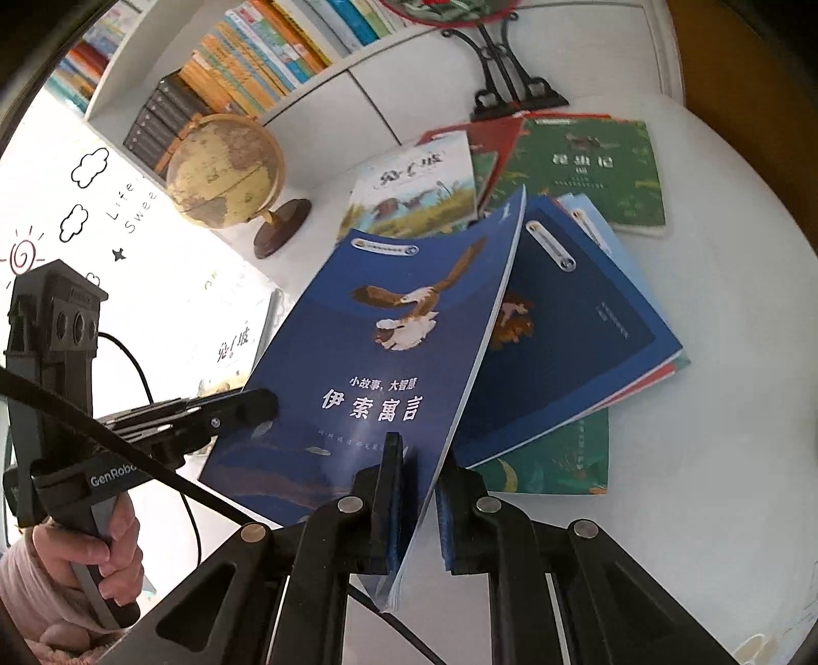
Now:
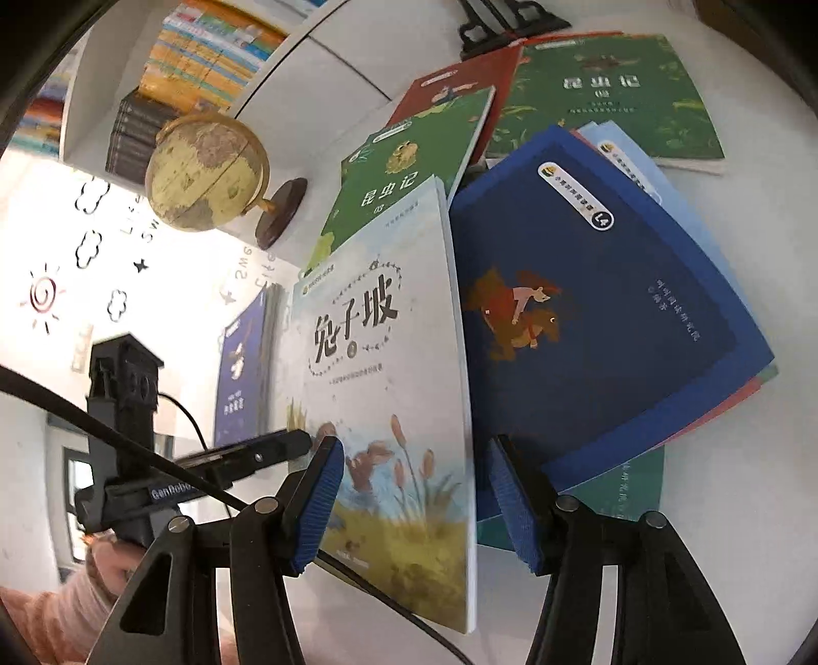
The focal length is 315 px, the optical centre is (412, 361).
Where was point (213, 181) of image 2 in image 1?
[236, 182]
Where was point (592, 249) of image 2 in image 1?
[559, 282]
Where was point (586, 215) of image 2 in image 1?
[557, 259]
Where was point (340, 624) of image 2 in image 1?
hidden
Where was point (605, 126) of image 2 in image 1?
[579, 197]
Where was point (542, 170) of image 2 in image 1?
[528, 226]
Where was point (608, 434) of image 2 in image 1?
[567, 397]
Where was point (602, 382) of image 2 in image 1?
[562, 364]
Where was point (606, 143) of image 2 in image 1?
[577, 210]
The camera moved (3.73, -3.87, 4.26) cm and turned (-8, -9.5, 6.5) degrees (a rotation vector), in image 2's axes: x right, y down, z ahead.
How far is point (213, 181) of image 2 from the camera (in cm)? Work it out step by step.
Match in image 1: (236, 182)
Lens distortion: too large to triangulate
Depth ≈ 30.3 cm
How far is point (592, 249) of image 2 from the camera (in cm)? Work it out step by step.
Match in image 1: (559, 282)
Lens distortion: too large to triangulate
Depth ≈ 11.4 cm
